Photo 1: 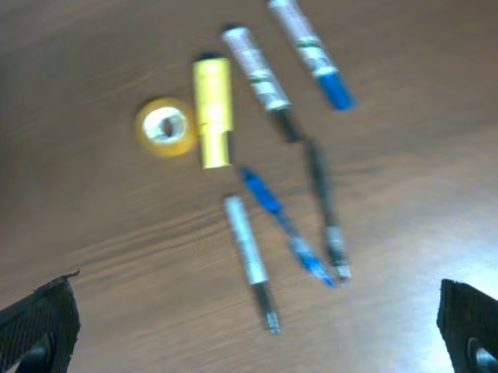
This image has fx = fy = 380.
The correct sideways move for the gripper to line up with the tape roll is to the left.
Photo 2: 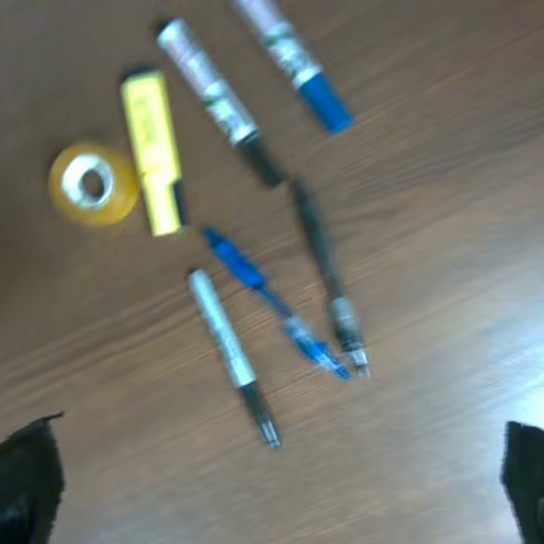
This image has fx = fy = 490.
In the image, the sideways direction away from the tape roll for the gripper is right.
